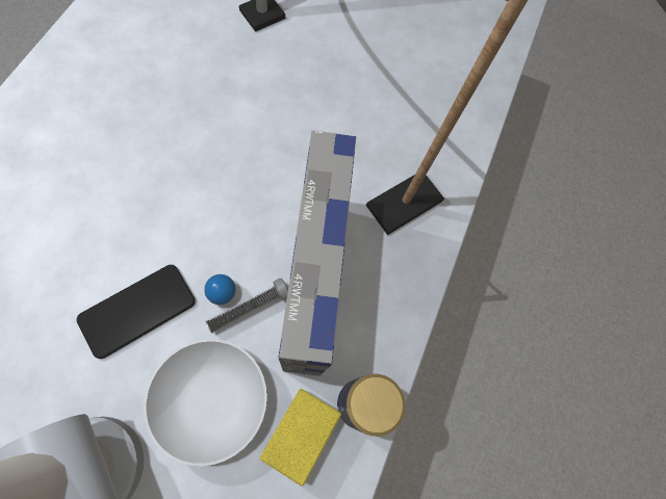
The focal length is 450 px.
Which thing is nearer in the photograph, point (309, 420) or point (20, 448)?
point (20, 448)

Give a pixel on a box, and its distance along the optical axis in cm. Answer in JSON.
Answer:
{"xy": [317, 256], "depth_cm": 45.8}

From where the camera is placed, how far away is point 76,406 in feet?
1.897

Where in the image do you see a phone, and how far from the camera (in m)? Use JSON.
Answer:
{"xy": [134, 311], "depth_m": 0.615}

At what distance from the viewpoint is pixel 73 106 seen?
0.719 meters

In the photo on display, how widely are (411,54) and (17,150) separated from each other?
0.671 metres

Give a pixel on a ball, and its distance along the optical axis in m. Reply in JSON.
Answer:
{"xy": [220, 289], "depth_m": 0.601}

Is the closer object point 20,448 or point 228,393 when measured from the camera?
point 20,448

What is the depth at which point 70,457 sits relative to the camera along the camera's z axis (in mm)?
446

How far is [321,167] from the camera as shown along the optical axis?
1.611 ft

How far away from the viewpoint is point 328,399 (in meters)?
0.607

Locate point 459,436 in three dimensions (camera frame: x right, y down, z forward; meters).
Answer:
(0.398, 0.588, 1.406)

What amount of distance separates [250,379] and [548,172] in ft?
5.172

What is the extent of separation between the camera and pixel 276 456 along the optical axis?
0.542 meters

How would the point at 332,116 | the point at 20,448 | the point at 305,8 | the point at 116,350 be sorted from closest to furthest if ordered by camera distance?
the point at 20,448 → the point at 116,350 → the point at 332,116 → the point at 305,8

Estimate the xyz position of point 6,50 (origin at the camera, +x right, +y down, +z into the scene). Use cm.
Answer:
(-125.8, -76.8, 172.3)

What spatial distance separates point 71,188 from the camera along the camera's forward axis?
67.4 centimetres

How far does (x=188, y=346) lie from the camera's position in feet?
1.895

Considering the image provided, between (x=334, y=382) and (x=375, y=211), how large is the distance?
26.0 cm

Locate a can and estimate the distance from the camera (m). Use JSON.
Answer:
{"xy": [372, 404], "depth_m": 0.493}

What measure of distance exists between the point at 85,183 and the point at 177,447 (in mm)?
411
